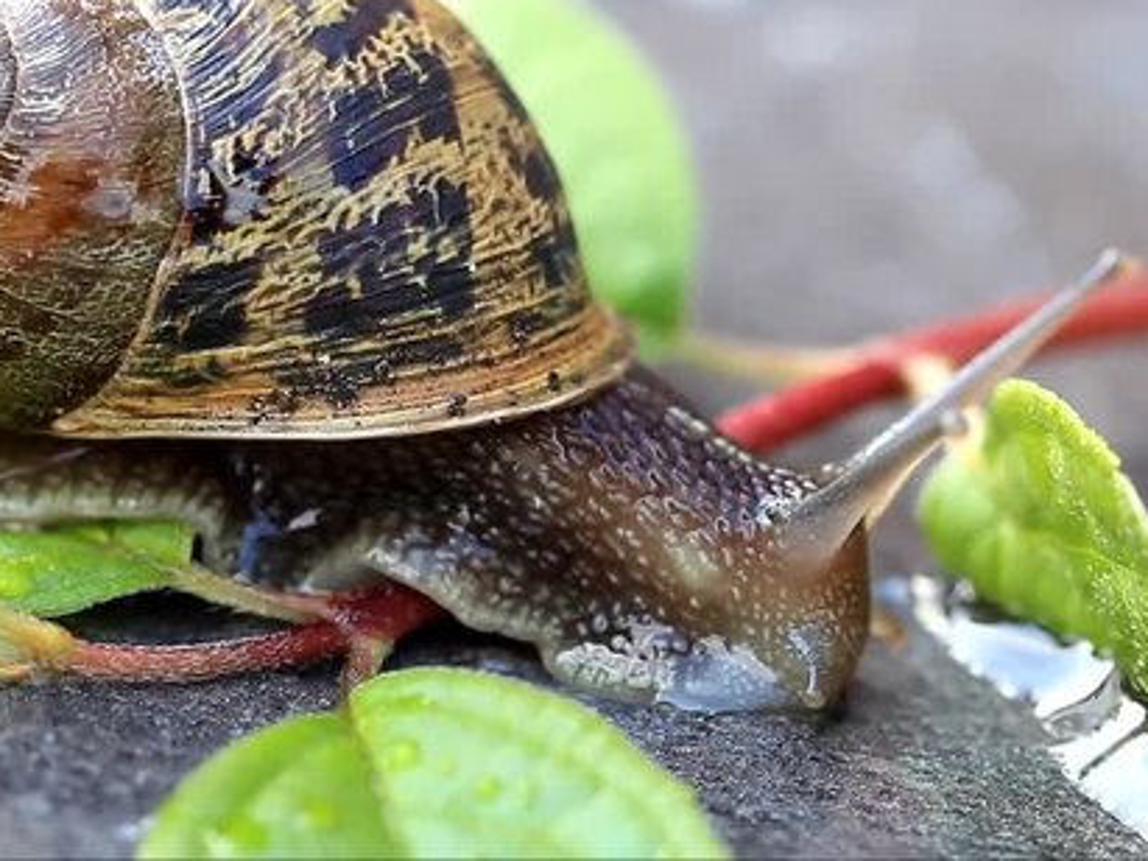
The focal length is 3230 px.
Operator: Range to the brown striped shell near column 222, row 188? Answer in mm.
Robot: 129mm
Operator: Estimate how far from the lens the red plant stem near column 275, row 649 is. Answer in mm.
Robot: 120mm
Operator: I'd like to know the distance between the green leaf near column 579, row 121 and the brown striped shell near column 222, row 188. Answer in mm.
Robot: 38mm
